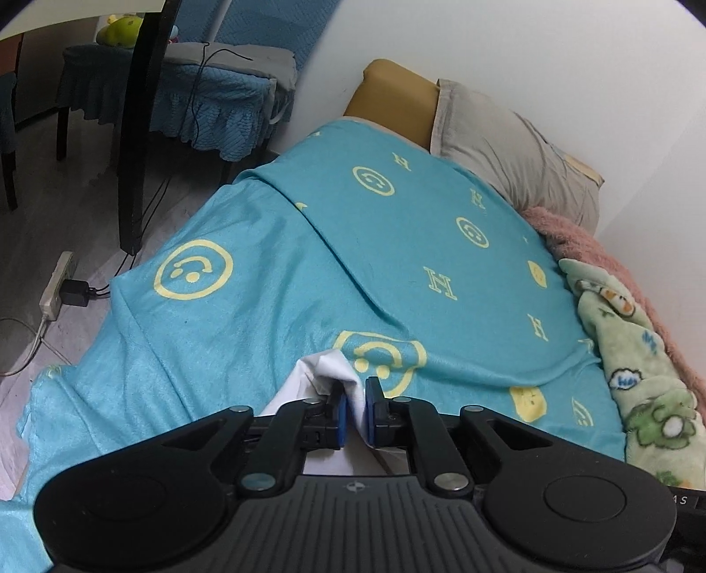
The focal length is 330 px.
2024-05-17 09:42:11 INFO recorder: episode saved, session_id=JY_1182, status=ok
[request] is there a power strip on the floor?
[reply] yes, on the left side
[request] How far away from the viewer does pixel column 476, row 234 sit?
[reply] approximately 56.5 centimetres
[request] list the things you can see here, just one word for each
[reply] bed, pillow, blanket, cloth, gripper, chair, cable
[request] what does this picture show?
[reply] a black gripper is over a bed with teal bedding and a piece of white cloth, with a pillow at the far end and blue-covered seating on the left.
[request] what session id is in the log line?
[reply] the session id is JY_1182.
